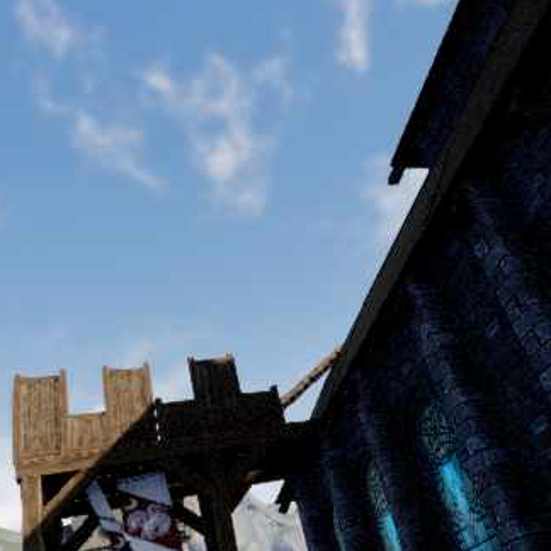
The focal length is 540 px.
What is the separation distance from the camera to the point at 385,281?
37.4ft

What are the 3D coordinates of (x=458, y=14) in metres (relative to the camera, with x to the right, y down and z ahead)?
(3.95, -5.41, 12.29)

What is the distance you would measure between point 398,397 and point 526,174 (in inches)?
193

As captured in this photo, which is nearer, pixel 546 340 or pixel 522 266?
pixel 546 340

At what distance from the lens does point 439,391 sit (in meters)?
7.84

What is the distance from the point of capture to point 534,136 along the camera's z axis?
6594mm

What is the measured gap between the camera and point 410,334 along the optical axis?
9527mm

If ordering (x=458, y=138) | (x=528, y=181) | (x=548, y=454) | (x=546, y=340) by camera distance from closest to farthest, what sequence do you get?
1. (x=546, y=340)
2. (x=548, y=454)
3. (x=528, y=181)
4. (x=458, y=138)

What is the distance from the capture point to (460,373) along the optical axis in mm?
7669

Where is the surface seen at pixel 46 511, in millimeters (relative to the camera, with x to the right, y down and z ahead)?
(-4721, 4944, 11197)

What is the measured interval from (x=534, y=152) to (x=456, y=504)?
18.0ft

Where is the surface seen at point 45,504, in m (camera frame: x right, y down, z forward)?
(-5.16, 5.22, 12.19)

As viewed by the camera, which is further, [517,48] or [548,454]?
[517,48]

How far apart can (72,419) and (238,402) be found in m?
3.82

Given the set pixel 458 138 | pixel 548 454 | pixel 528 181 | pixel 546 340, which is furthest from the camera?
pixel 458 138

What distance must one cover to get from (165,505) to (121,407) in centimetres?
255

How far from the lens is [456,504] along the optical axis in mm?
8250

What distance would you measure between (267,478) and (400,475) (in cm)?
660

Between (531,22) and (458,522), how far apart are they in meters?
7.13

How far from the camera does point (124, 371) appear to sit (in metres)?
13.6

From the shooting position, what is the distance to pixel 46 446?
12136 millimetres

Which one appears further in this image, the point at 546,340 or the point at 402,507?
the point at 402,507

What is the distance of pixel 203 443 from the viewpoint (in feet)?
41.5
